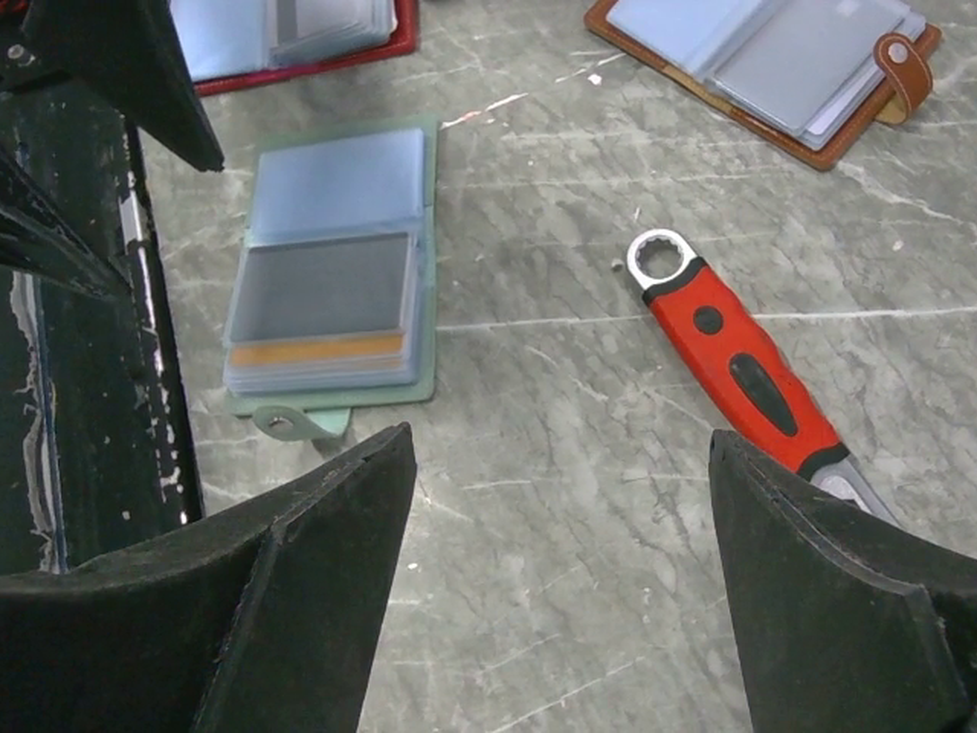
Operator: Along the approach direction, how far must the gripper still advance to reach the card holder @ (901, 92)? Round it.
Robot: around 21 cm
Operator: What's the spacing between the jaw tips and the red-handled wrench @ (725, 347)? Round it.
Robot: around 15 cm
Operator: Is the card holder @ (901, 92) to the gripper's left or to its right?
Robot: right
